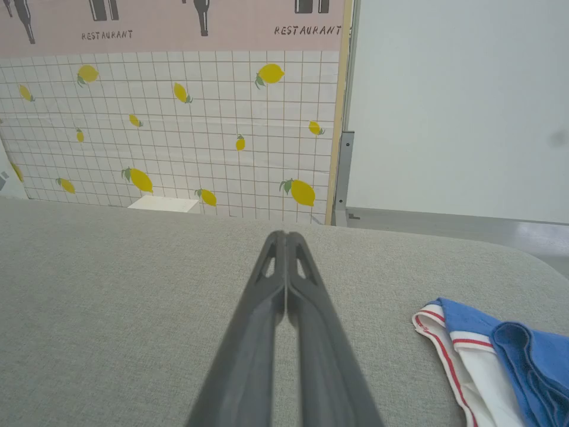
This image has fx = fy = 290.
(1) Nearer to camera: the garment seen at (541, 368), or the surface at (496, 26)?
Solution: The garment seen at (541, 368)
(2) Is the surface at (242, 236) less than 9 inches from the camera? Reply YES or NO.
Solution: NO
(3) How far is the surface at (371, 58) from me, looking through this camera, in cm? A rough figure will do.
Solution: About 94 centimetres
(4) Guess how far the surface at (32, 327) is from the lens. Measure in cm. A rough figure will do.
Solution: About 27 centimetres
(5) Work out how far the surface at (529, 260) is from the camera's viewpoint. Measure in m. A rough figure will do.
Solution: About 0.41 metres
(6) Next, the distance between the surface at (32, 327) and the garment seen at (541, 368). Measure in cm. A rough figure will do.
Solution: About 43 centimetres
